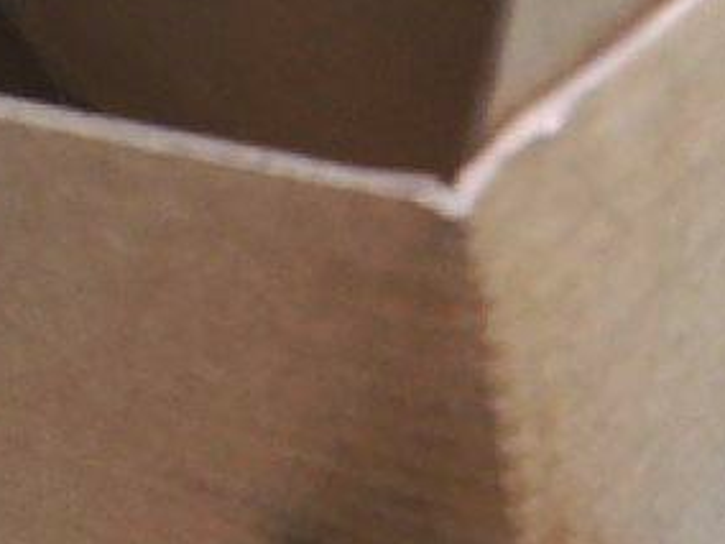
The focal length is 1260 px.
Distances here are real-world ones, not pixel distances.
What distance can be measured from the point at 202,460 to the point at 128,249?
0.03m

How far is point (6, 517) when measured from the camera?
0.17 metres

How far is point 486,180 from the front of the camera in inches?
2.98

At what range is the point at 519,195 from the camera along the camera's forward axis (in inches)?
3.11

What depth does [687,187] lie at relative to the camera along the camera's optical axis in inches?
3.80

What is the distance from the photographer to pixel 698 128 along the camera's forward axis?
0.310 ft

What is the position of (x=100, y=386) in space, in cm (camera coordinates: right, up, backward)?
(-2.5, -1.1, -12.1)

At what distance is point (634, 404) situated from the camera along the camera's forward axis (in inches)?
4.08

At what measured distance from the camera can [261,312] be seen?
0.10 m

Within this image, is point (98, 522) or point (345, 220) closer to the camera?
point (345, 220)

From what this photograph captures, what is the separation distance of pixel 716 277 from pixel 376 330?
35 millimetres

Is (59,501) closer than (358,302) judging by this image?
No

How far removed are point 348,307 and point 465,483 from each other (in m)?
0.02

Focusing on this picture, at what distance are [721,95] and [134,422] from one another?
62 mm

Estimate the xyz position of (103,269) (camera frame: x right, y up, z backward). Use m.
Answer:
(-0.021, 0.000, -0.105)

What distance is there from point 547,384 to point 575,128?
2.0cm

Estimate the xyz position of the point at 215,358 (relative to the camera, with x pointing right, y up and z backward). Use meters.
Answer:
(-0.012, -0.007, -0.104)

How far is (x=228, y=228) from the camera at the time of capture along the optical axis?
9.1 centimetres

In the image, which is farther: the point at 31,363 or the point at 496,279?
the point at 31,363

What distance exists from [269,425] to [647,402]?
3.2 cm

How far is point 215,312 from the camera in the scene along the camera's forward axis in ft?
0.33
